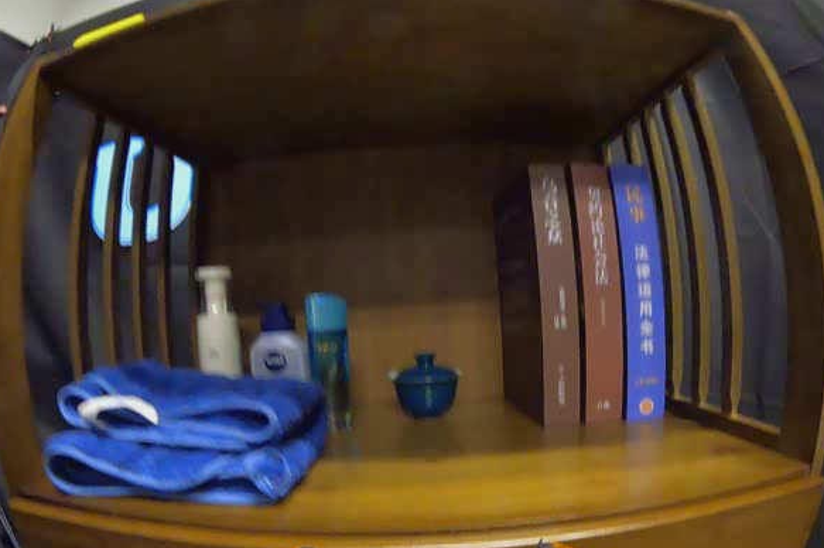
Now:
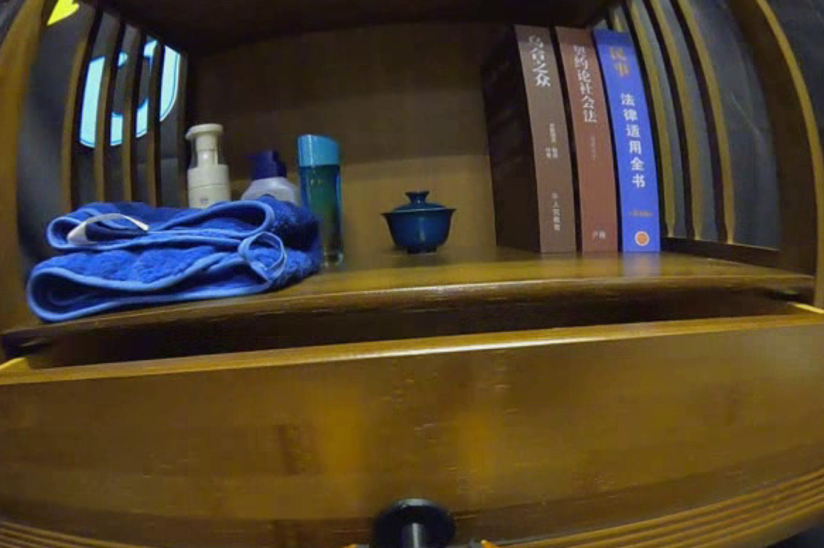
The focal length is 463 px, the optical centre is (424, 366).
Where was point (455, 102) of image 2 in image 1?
[467, 240]
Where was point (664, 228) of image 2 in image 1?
[670, 389]
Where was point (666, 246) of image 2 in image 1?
[670, 412]
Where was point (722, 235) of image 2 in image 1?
[728, 399]
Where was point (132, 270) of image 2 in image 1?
[143, 465]
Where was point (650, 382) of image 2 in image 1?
out of view
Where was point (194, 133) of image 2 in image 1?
[203, 275]
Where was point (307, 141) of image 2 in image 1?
[314, 302]
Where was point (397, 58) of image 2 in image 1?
[409, 191]
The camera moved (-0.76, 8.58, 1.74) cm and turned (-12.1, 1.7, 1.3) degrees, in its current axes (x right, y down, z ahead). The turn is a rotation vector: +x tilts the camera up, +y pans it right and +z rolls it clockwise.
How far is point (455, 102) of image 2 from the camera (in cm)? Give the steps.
In image 1: (467, 240)
Lens distortion: too large to triangulate
Estimated depth ≈ 48.2 cm
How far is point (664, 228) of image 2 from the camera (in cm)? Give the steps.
In image 1: (670, 389)
Lens distortion: too large to triangulate
Estimated depth ≈ 38.9 cm
